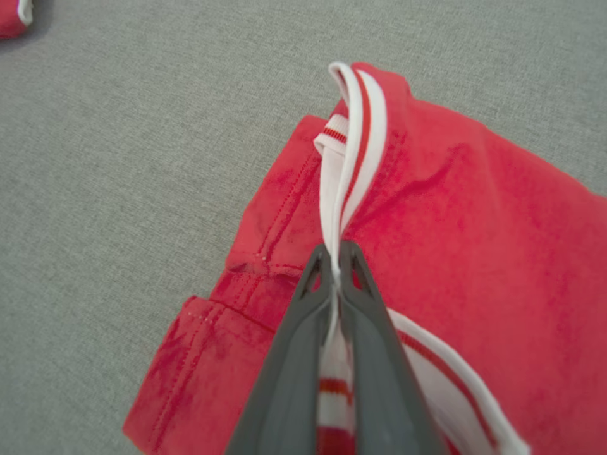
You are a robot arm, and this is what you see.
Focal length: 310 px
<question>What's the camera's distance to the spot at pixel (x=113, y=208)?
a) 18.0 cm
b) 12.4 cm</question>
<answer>a) 18.0 cm</answer>
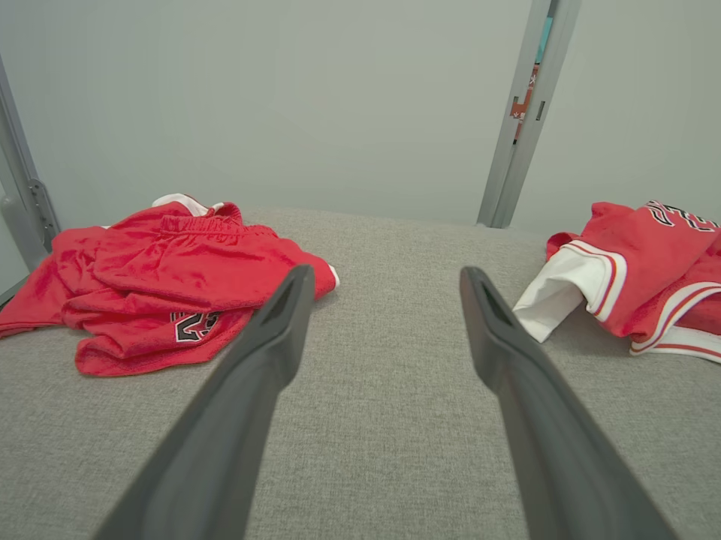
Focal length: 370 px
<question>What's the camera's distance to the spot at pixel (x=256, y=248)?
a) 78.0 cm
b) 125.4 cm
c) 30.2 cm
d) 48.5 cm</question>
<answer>c) 30.2 cm</answer>
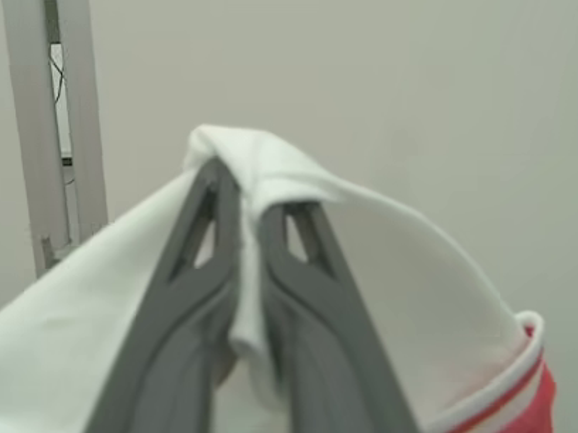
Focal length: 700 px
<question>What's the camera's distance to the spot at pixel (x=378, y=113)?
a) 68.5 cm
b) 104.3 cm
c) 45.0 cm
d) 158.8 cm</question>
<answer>a) 68.5 cm</answer>
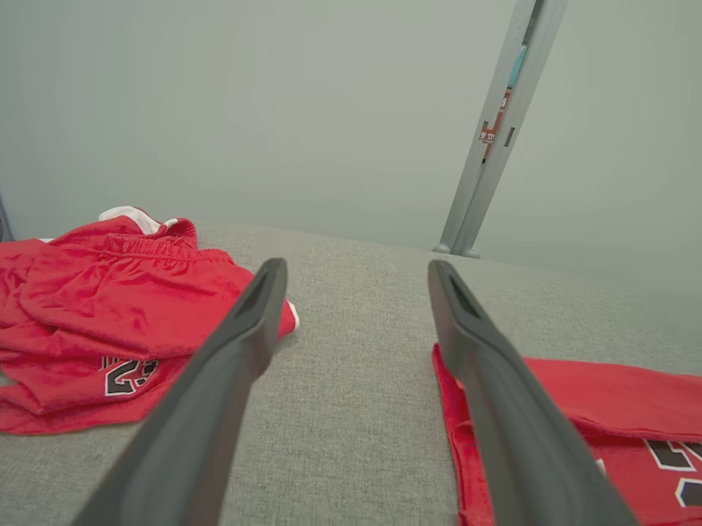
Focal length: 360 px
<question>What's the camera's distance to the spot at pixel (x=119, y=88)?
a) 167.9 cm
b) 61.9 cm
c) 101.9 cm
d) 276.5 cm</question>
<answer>b) 61.9 cm</answer>
